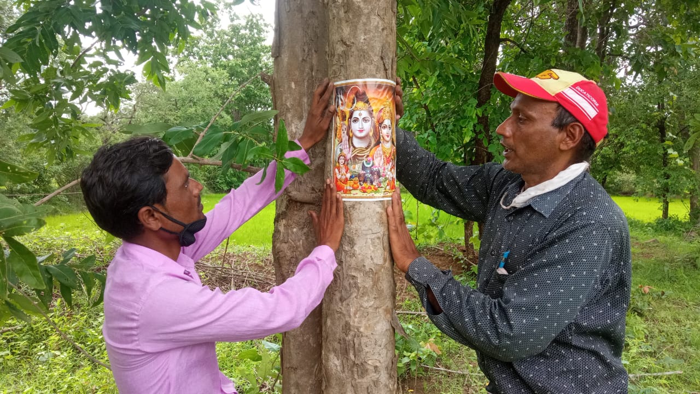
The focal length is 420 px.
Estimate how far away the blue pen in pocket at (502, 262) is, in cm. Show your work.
Edges: (504, 251), (502, 274)
Real span ≈ 8.3 cm
Apparent span = sqrt((504 - 502)^2 + (274 - 251)^2) = 23 px
Depth = focal length * real span / apparent span = 420 * 8.3 / 23 = 151.6 cm
